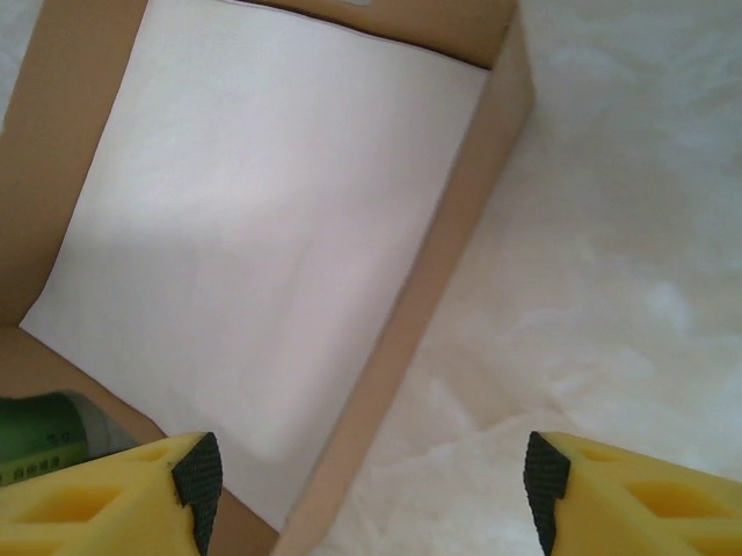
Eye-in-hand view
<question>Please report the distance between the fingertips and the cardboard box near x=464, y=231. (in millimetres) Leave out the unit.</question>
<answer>94</answer>
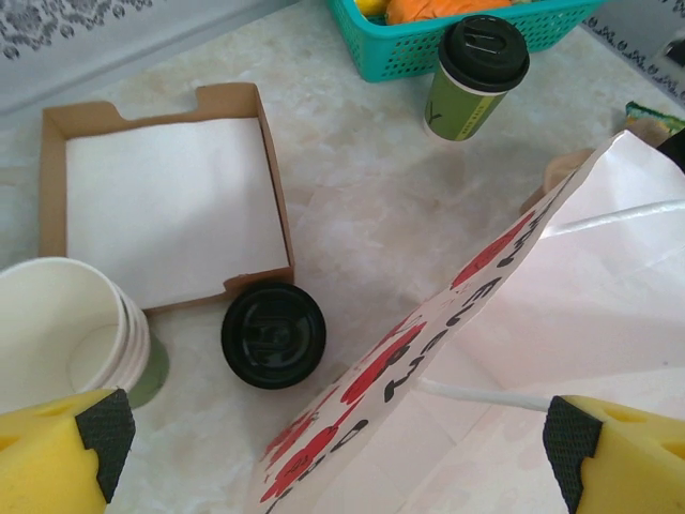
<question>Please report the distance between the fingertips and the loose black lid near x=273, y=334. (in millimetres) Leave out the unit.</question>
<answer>283</answer>
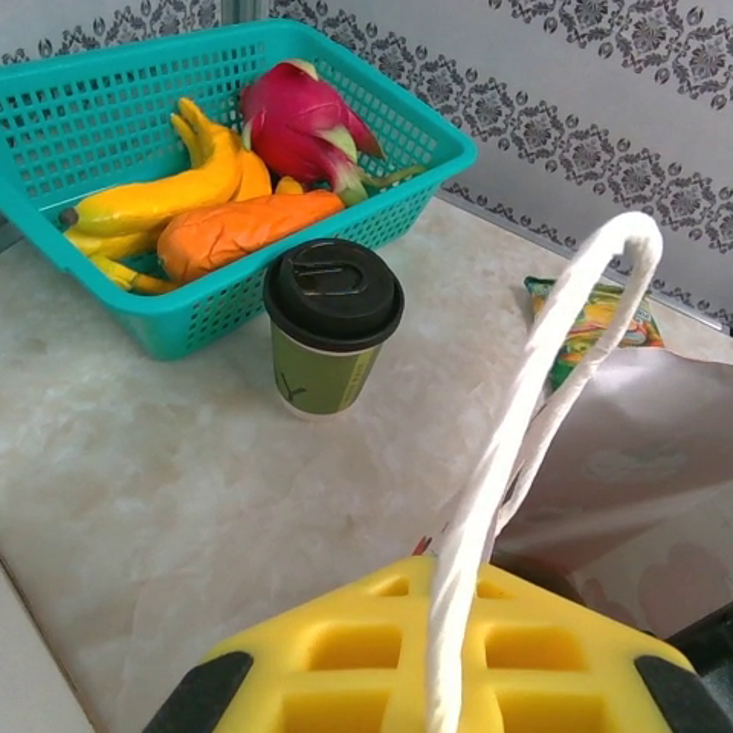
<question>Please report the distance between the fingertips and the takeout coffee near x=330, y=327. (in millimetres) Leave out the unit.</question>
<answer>276</answer>
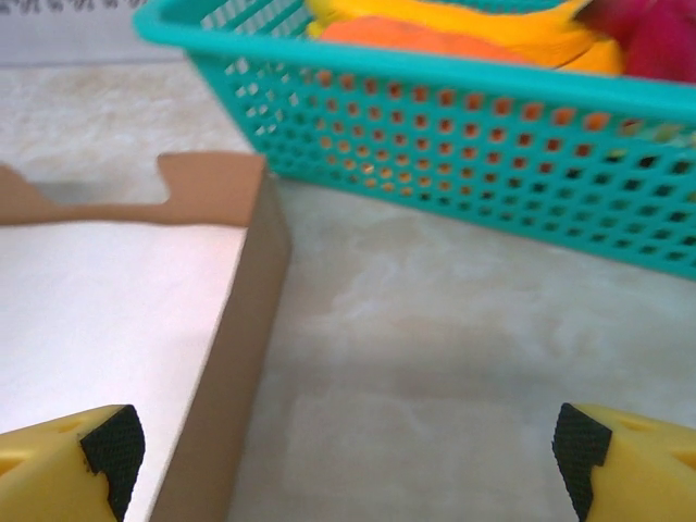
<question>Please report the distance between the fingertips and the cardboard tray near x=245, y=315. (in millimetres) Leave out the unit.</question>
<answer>92</answer>
